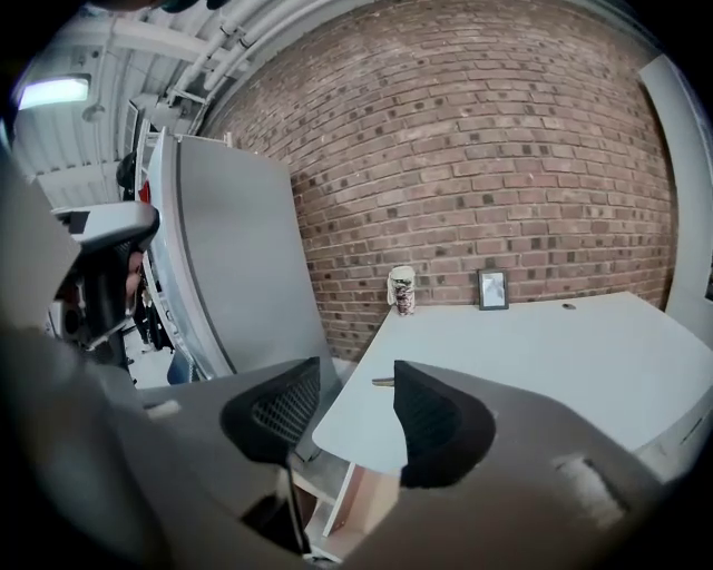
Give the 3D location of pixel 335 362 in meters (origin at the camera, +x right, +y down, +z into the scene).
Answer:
(-0.130, 0.505, 0.978)

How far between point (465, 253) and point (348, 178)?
0.541 meters

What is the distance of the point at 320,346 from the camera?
820 millimetres

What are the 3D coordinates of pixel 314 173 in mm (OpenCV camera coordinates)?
(-192, -492, 679)

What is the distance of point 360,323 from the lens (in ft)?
2.719

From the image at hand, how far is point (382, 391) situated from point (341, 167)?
782 mm

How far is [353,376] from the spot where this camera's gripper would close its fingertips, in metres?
0.322

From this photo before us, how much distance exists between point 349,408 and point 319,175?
32.99 inches

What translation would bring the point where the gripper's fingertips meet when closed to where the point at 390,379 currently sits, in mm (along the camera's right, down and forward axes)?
(82, 167, 236)

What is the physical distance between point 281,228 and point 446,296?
0.713 metres

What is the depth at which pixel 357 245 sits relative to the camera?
708mm

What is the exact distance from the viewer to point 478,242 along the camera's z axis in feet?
1.685

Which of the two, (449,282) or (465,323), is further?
(449,282)

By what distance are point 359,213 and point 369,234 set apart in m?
0.097

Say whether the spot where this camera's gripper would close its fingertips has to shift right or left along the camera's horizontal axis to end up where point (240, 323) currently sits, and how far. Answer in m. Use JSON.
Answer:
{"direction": "left", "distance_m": 0.361}

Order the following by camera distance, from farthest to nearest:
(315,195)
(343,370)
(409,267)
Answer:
(343,370) → (315,195) → (409,267)

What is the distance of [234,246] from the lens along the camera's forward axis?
0.454 metres

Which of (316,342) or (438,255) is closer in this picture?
(438,255)

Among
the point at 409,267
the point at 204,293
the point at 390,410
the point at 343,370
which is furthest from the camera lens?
the point at 343,370

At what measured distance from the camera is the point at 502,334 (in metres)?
0.378

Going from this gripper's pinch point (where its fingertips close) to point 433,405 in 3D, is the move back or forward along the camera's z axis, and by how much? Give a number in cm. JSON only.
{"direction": "back", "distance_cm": 4.8}

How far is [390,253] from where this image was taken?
0.661 metres

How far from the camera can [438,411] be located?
0.181 ft

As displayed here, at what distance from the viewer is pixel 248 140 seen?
76.8 cm

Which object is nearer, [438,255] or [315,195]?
[438,255]

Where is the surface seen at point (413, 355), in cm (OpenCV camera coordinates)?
(14.8, 19.5, 40.5)

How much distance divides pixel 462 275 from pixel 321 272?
0.631m
